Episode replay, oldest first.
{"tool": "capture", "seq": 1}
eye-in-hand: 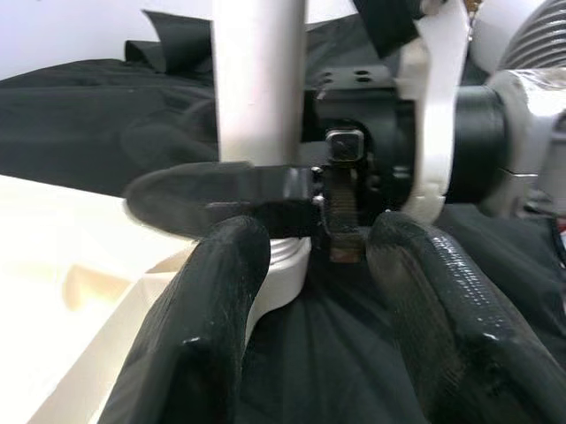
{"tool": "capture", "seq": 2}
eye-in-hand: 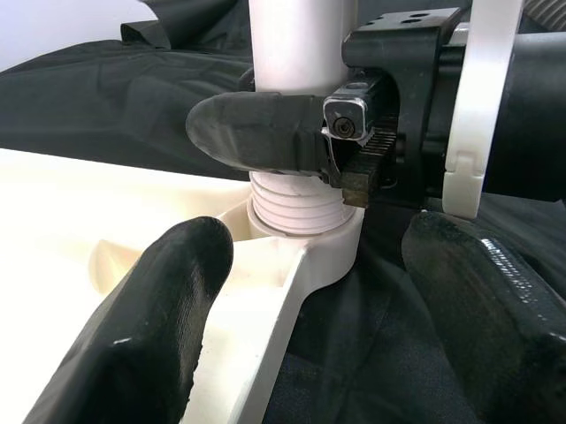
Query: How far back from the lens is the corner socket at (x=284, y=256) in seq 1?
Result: The corner socket at (x=284, y=256) in seq 1 sits about 0.178 metres away.
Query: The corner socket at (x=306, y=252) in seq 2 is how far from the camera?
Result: Approximately 0.163 metres.
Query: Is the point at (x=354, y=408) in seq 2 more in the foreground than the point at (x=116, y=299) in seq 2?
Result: Nope.
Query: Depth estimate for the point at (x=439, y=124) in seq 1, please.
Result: The point at (x=439, y=124) in seq 1 sits about 0.116 metres away.
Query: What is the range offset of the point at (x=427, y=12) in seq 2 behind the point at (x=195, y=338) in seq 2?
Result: My estimate is 0.041 metres.
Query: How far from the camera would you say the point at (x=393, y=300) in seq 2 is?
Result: Depth: 0.181 metres.
